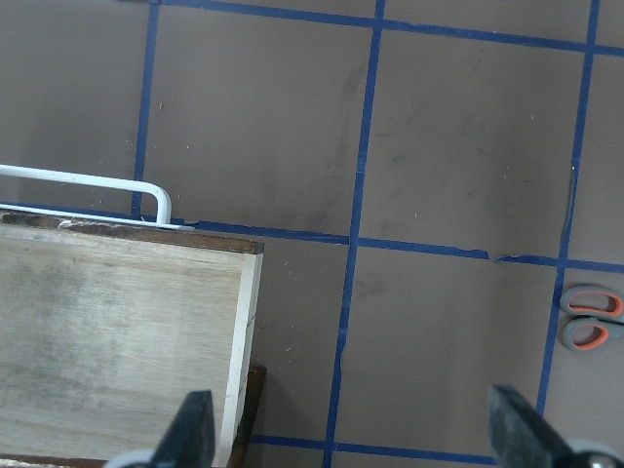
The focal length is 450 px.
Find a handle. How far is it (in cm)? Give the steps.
Position in the image: (590, 292)
Edges: (591, 315), (595, 286)
Apparent span = sqrt((595 - 591)^2 + (315 - 286)^2) = 29 px
Real span ≈ 3.3 cm
Distance = focal length * real span / apparent span = 450 * 3.3 / 29 = 51.2 cm
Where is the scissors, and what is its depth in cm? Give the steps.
Position in the image: (601, 322)
Edges: (591, 285), (591, 349)
Apparent span = 349 - 285 = 64 px
Real span ≈ 7.4 cm
Distance = focal length * real span / apparent span = 450 * 7.4 / 64 = 52.0 cm
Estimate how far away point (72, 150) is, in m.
0.498
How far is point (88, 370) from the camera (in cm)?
38.4
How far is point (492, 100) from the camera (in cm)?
49.9
